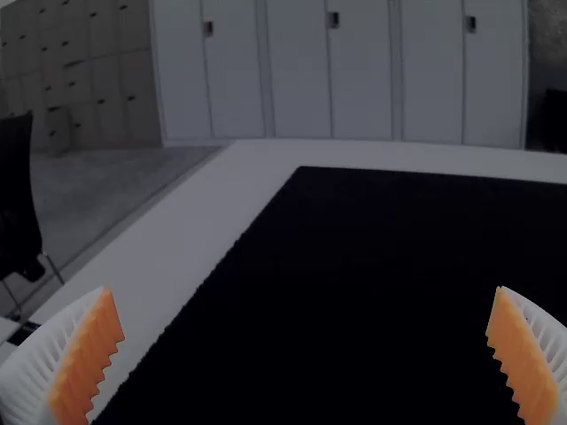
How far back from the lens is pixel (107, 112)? ~4.08 metres
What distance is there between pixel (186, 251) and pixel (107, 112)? ~3.98 metres
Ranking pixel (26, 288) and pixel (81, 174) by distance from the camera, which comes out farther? pixel (81, 174)
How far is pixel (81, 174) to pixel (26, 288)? ~1.86 metres
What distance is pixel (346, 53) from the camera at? ~3.31 metres
